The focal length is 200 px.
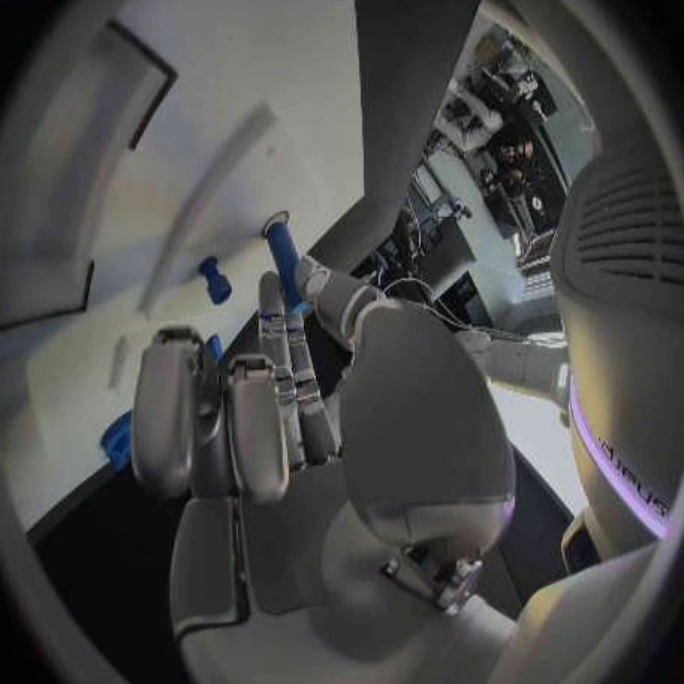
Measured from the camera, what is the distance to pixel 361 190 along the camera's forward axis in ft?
0.655

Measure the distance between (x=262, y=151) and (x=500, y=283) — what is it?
3.427 m

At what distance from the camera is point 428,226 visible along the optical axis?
133.1cm

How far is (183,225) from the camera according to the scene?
7.0cm

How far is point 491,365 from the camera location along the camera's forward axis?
392 millimetres

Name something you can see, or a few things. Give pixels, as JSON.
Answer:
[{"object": "board", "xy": [213, 108]}, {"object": "blue peg", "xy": [285, 252]}]

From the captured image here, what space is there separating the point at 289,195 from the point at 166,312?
10.3 cm

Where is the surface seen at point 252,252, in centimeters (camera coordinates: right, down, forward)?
(-6.6, -5.3, 13.4)

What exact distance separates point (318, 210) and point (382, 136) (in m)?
0.078

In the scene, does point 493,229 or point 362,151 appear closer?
point 362,151

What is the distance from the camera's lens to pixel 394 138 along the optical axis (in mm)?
152

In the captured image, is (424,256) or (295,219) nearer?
(295,219)

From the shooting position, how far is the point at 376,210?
0.986 ft

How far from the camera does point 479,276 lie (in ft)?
8.082

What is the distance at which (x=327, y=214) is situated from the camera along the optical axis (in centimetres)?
18.8

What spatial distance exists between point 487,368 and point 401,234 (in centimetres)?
43.1

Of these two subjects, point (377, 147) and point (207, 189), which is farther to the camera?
point (377, 147)

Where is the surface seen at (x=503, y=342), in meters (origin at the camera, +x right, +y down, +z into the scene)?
(0.366, -0.001, 0.369)
